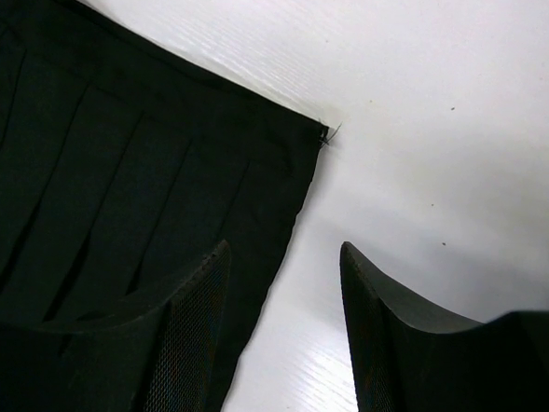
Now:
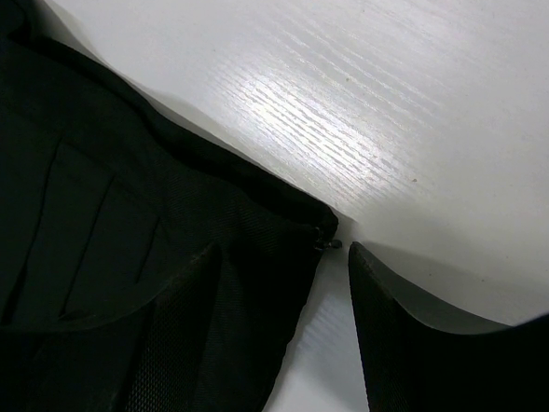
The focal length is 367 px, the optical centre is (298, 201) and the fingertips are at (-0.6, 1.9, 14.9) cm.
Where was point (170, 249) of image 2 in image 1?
[199, 163]
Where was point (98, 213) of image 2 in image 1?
[127, 145]
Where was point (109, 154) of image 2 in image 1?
[139, 95]
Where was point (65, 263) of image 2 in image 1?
[91, 192]
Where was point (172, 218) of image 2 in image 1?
[205, 138]
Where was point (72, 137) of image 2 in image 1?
[100, 83]
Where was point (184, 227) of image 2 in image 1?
[213, 144]
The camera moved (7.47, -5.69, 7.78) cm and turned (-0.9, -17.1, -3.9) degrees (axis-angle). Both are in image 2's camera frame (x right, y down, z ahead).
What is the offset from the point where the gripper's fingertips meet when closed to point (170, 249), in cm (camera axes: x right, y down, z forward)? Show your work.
Match in image 1: (199, 163)
Lens distortion: small
Without the rotation = (199, 163) rotated by (0.9, 17.1, 3.9) degrees = (314, 156)
Parallax in x = 314 - 170 = 144 px
Pixels from centre = 314 - 298 = 16 px
Depth = (focal length × move right - pixels from centre × move ahead) / parallax = (367 × 7.47 - 16 × 7.78) / 144 = (2741.49 - 124.48) / 144 = 2617.01 / 144 = 18.2 cm
Right of the camera = (x - centre x) × depth / focal length = (170 - 298) × 18.2 / 367 = -6.3 cm
Down from the camera = (y - centre y) × depth / focal length = (249 - 201) × 18.2 / 367 = 2.4 cm
Offset = (right, down, depth) - fingertips = (-6.3, 2.4, 18.2) - (-0.6, 1.9, 14.9) = (-5.7, 0.5, 3.3) cm
Would closing now pinch that exact spot? no
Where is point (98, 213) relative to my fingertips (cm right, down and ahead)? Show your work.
Match in image 1: (127, 145)
Lens distortion: small
Without the rotation = (127, 145) rotated by (0.9, 17.1, 3.9) degrees = (251, 137)
Parallax in x = 251 - 98 = 153 px
Pixels from centre = 251 - 298 = -47 px
Depth = (focal length × move right - pixels from centre × move ahead) / parallax = (367 × 7.47 - (-47) × 7.78) / 153 = (2741.49 - (-365.66)) / 153 = 3107.15 / 153 = 20.3 cm
Right of the camera = (x - centre x) × depth / focal length = (98 - 298) × 20.3 / 367 = -11.1 cm
Down from the camera = (y - centre y) × depth / focal length = (213 - 201) × 20.3 / 367 = 0.7 cm
Offset = (right, down, depth) - fingertips = (-11.1, 0.7, 20.3) - (-0.6, 1.9, 14.9) = (-10.5, -1.2, 5.4) cm
Would closing now pinch that exact spot? no
